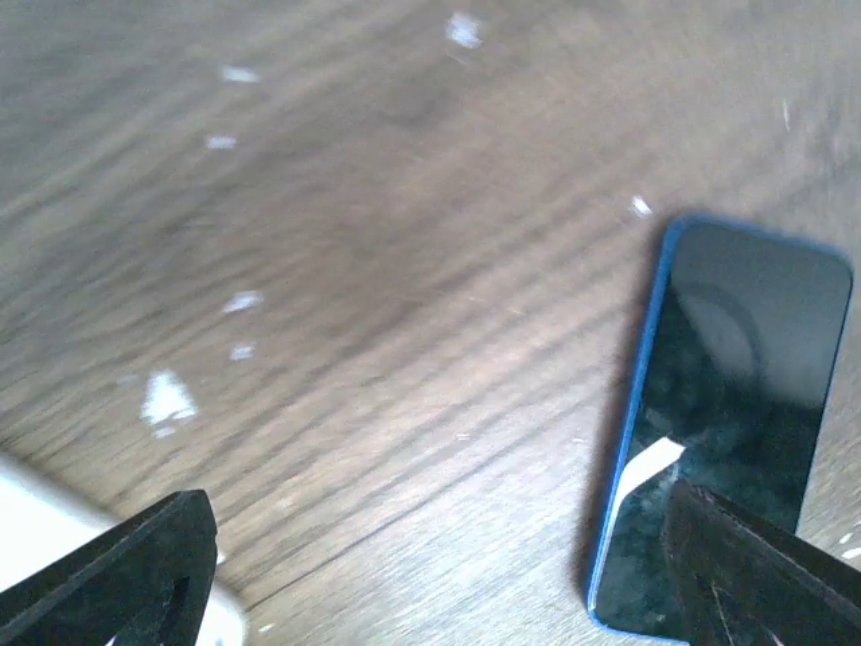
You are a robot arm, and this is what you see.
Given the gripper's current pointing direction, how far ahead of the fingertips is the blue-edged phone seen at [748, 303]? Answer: Roughly 3.8 inches.
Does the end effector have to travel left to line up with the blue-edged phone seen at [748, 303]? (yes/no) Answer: No.
